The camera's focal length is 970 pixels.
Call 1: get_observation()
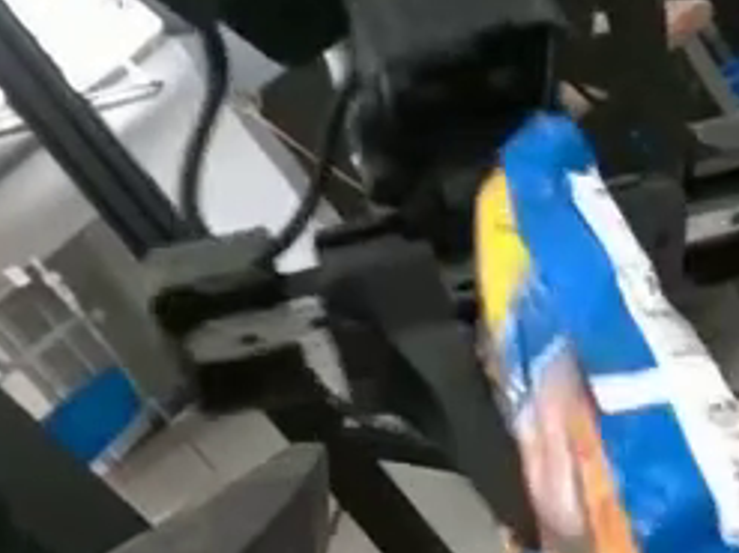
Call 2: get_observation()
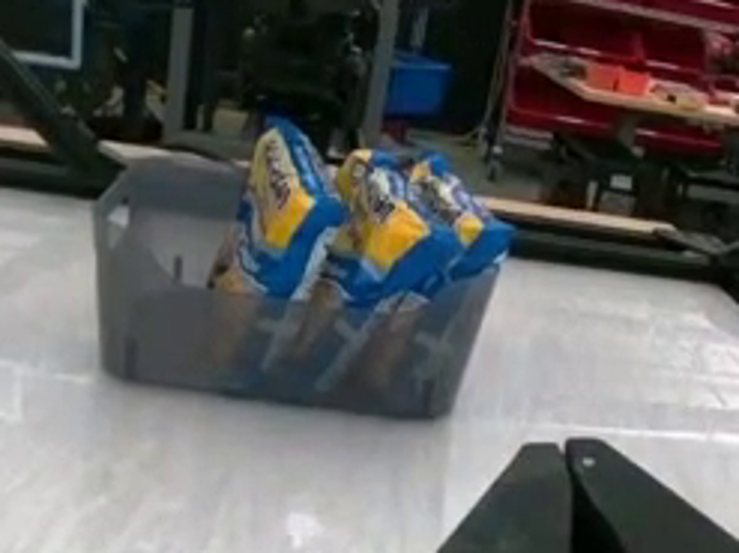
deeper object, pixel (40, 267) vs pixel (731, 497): Pixel (40, 267)
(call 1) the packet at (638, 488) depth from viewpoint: 0.12 m
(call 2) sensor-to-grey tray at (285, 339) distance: 0.46 m
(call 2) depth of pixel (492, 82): 4.57 m
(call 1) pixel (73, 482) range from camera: 3.34 m
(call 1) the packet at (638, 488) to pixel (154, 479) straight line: 5.12 m
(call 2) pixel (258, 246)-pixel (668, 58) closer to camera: Pixel (258, 246)
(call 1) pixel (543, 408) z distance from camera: 0.14 m
